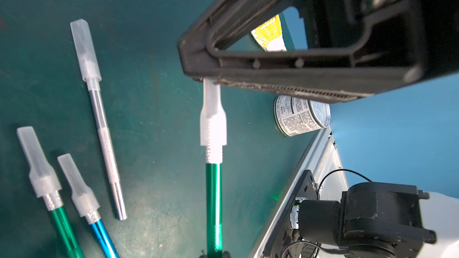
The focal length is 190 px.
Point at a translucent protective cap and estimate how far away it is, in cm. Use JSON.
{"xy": [85, 53], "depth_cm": 13.7}
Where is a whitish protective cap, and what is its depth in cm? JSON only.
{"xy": [42, 176], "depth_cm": 11.6}
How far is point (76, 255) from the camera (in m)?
0.123
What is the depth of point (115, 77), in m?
0.154
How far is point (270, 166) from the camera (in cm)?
29.0
